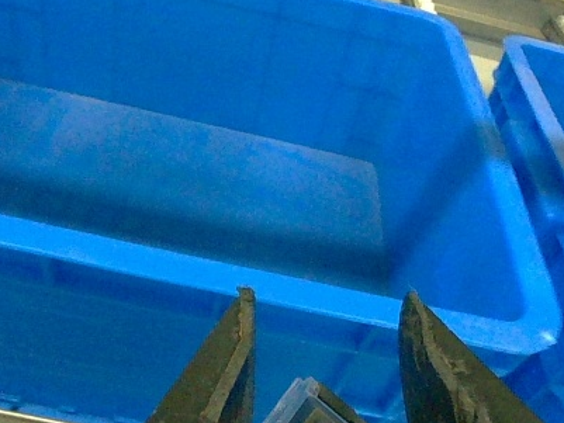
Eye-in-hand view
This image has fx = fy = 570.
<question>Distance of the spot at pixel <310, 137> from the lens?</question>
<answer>Estimated at 55.8 centimeters.</answer>
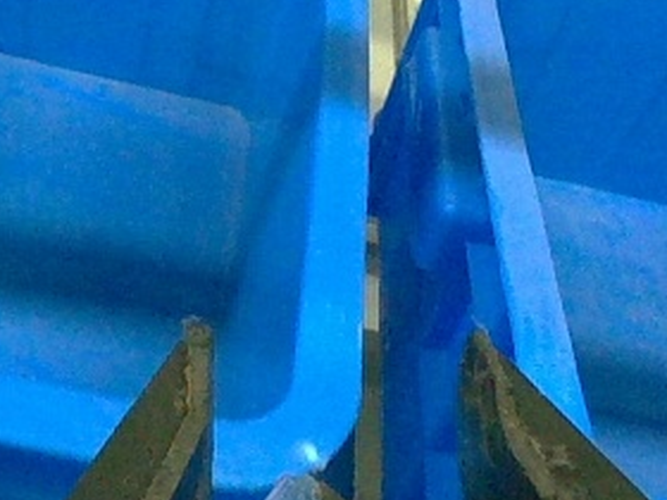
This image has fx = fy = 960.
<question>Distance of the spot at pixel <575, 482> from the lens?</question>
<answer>Estimated at 8.1 centimeters.</answer>
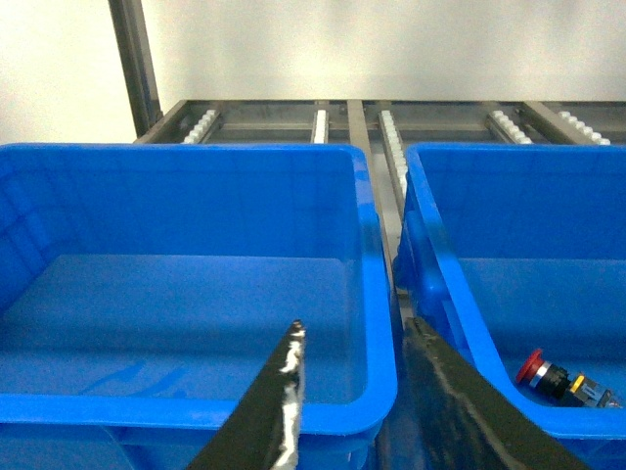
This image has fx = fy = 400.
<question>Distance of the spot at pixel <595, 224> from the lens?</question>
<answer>Estimated at 49.5 centimeters.</answer>
